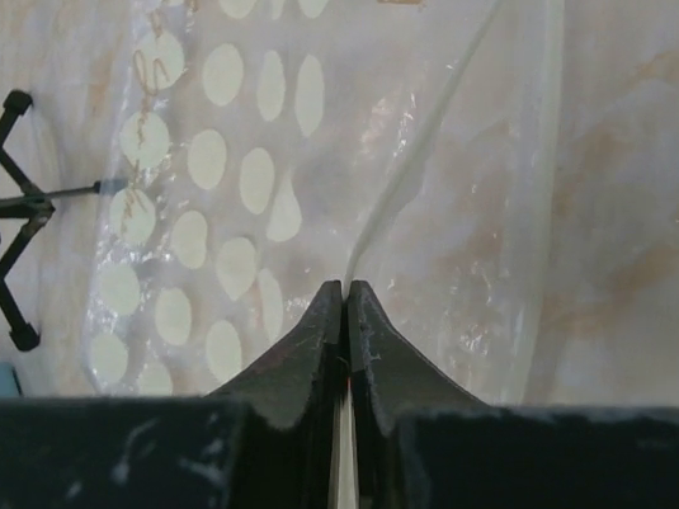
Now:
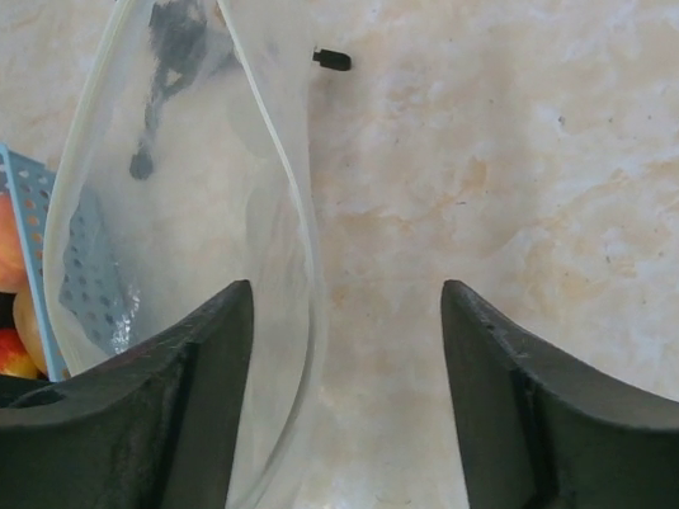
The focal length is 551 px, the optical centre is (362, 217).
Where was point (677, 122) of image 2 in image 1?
[449, 183]
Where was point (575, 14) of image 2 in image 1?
[308, 48]
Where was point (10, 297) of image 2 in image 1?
out of view
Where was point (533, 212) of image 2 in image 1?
hidden
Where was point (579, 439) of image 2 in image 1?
on the gripper
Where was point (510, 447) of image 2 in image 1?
on the gripper
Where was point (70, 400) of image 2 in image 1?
on the gripper
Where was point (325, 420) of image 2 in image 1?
out of view
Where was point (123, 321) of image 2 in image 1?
out of view
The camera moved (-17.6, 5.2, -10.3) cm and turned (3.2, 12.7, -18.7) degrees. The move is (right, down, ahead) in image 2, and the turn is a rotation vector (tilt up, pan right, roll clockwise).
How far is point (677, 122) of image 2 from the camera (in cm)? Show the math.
Same point in image 1: (449, 183)
Lens distortion: small
With the camera's turn undone = (449, 183) rotated by (-3.2, -12.7, 18.7) degrees = (329, 223)
Parallax in x = 329 - 677 = -348 px
Pixels from centre = 329 - 362 = -33 px
Depth = (focal length · move right - pixels from centre · move ahead) / parallax = (551 · (-17.6) - (-33) · (-10.3)) / (-348) = (-9697.6 - 339.9) / (-348) = -10037.5 / (-348) = 28.8 cm
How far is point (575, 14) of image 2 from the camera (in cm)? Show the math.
Same point in image 1: (308, 48)
Lens distortion: small
With the camera's turn undone = (308, 48) rotated by (-3.2, -12.7, 18.7) degrees = (239, 47)
Parallax in x = 239 - 575 = -336 px
Pixels from centre = 239 - 362 = -123 px
Depth = (focal length · move right - pixels from centre · move ahead) / parallax = (551 · (-17.6) - (-123) · (-10.3)) / (-336) = (-9697.6 - 1266.9) / (-336) = -10964.5 / (-336) = 32.6 cm
